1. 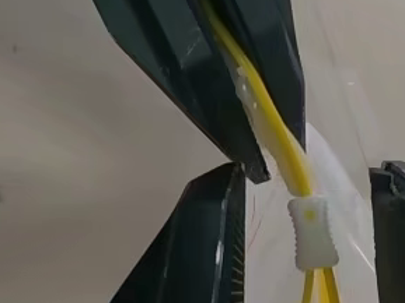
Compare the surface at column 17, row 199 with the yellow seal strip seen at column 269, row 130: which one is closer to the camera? yellow seal strip seen at column 269, row 130
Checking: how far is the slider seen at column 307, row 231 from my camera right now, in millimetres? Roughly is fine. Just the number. 93
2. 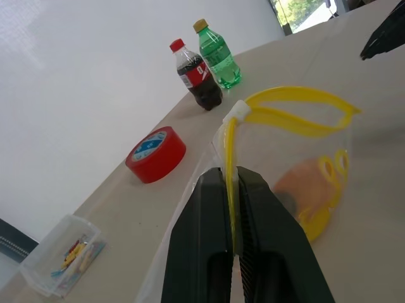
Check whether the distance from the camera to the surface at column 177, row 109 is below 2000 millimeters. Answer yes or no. yes
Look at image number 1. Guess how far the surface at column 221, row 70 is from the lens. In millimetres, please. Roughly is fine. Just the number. 104
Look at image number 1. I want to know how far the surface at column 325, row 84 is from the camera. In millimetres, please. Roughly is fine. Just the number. 310
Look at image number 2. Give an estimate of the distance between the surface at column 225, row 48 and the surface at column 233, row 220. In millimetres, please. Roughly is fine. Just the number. 517
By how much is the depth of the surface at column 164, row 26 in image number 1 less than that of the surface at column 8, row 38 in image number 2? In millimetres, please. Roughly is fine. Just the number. 515
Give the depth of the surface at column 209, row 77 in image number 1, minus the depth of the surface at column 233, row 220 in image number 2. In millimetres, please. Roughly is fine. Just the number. 30
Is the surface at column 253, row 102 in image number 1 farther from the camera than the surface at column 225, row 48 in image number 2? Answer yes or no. no
